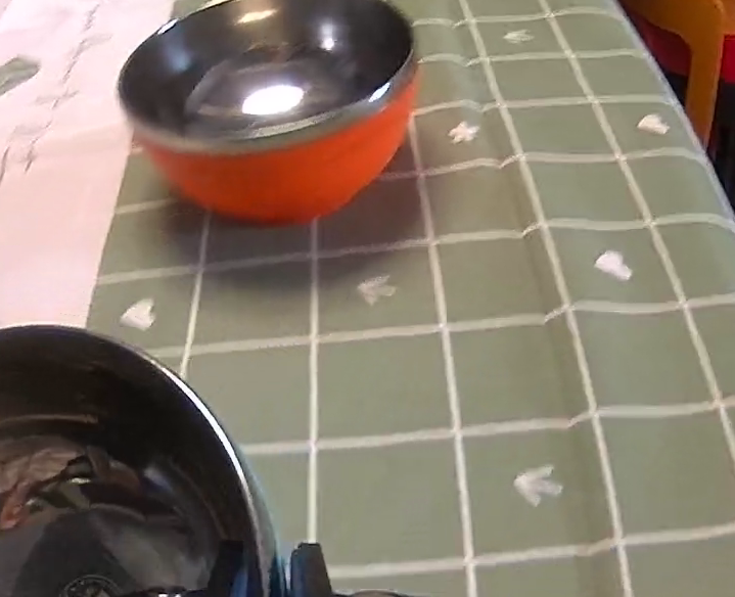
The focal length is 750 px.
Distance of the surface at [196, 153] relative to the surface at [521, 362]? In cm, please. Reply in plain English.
As the crow flies, the surface at [521, 362] to the surface at [196, 153] is 14.3 cm.
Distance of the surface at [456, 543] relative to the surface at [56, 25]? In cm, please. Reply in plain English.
As the crow flies, the surface at [56, 25] to the surface at [456, 543] is 49.0 cm.
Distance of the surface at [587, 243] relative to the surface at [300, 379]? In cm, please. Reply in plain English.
As the crow flies, the surface at [300, 379] to the surface at [587, 243] is 13.4 cm.
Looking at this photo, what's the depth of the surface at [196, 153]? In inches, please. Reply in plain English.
In camera coordinates, the surface at [196, 153] has a depth of 10.9 in.
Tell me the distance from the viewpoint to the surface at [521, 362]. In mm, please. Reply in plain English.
The range from the camera to the surface at [521, 362] is 280 mm.
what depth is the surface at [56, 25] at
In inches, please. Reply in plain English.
The depth of the surface at [56, 25] is 20.8 in.
